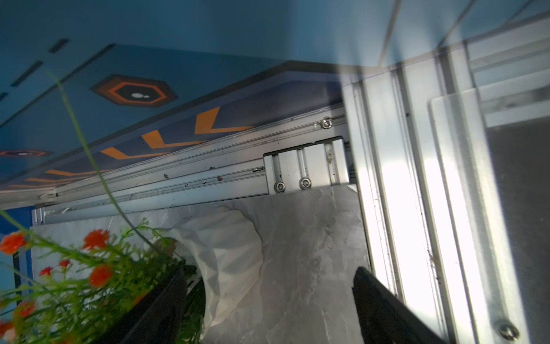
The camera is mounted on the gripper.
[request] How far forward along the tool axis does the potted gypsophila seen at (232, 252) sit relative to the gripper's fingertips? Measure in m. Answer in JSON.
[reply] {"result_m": 0.055}
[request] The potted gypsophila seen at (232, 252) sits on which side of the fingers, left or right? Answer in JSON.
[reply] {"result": "left"}
